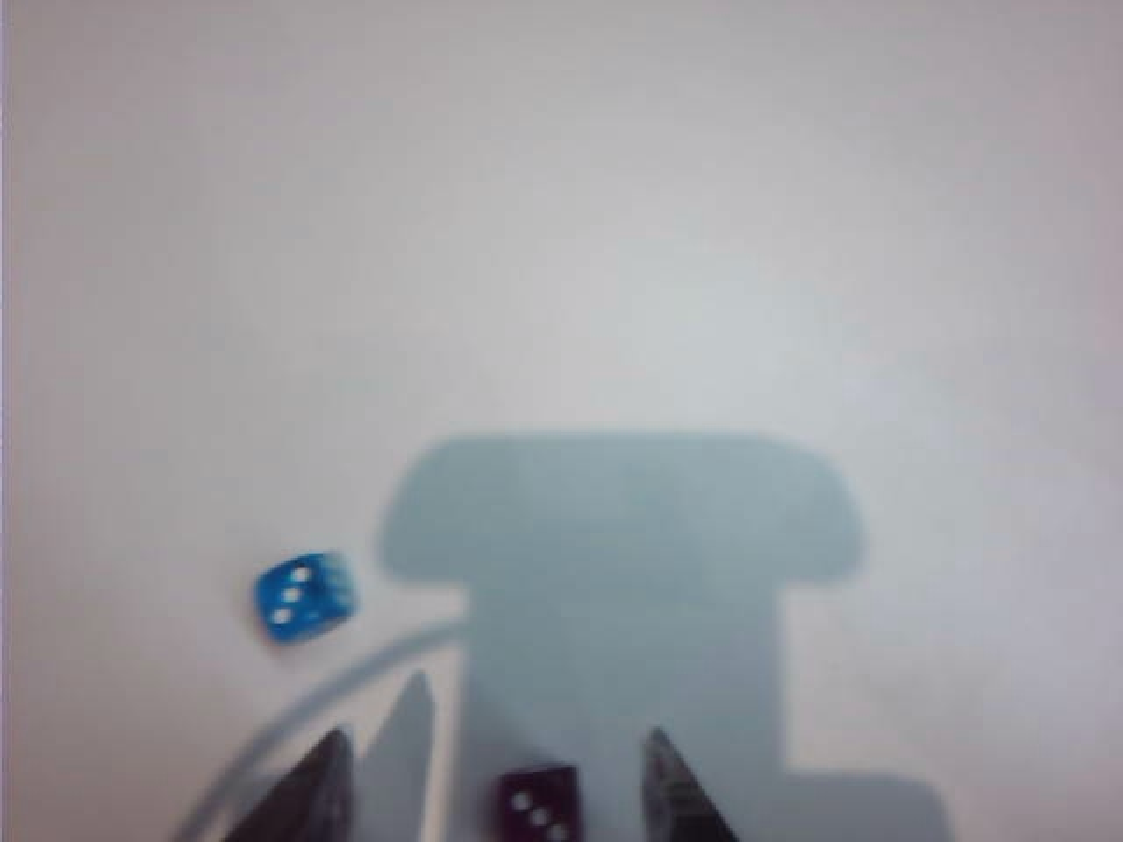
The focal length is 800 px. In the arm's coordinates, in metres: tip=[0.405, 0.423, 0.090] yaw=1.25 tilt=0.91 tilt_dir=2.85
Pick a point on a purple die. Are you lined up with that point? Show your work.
Purple die: pixel (539, 807)
Where the gripper would land if lowered straight down: (528, 727)
Error right in the picture ≈ 0.003 m
Error up in the picture ≈ -0.011 m
Picture right, in the arm's axes = (cos(yaw), sin(yaw)) = (cos(1.25), sin(1.25)) = (0.315, 0.949)
Picture up, in the arm's axes = (-sin(yaw), cos(yaw)) = (-0.949, 0.315)
Move = error right * picture right + error up * picture up = 0.003 * (0.315, 0.949) + (-0.011) * (-0.949, 0.315) = (0.011, -0.001) m
New position = tip + move = (0.405, 0.423) + (0.011, -0.001) = (0.416, 0.422) m
Distance to move = sqrt(0.011^2 + (-0.001)^2) = 0.011 m
Lined up (within 0.02 m)? 0.011 < 0.02, so yes
